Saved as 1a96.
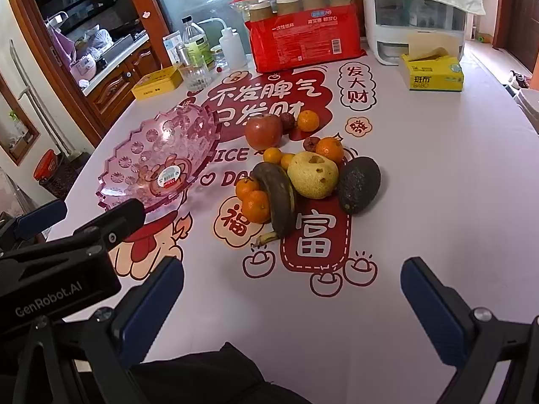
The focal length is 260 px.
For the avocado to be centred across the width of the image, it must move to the left.
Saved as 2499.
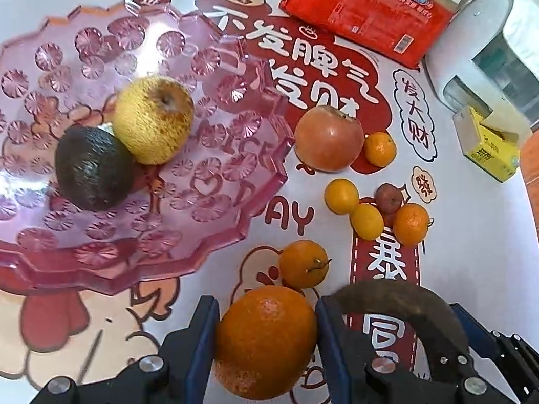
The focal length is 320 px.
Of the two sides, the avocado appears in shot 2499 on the left.
